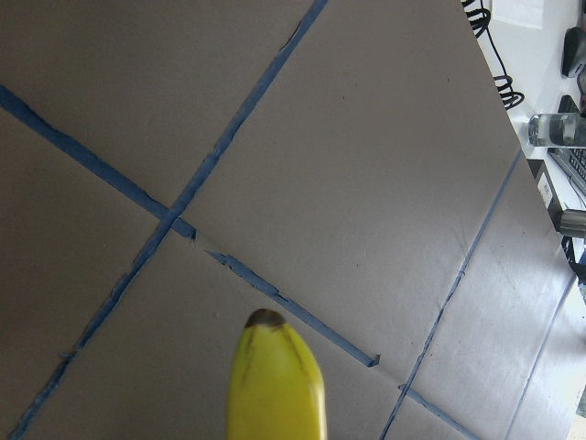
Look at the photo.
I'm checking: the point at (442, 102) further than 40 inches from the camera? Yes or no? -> No.
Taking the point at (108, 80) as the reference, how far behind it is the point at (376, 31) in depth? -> 5.7 inches.
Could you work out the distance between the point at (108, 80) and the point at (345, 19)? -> 8.7 inches.
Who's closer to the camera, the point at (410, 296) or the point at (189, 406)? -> The point at (189, 406).
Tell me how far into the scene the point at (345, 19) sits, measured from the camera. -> 15.1 inches.
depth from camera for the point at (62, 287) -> 10.5 inches.
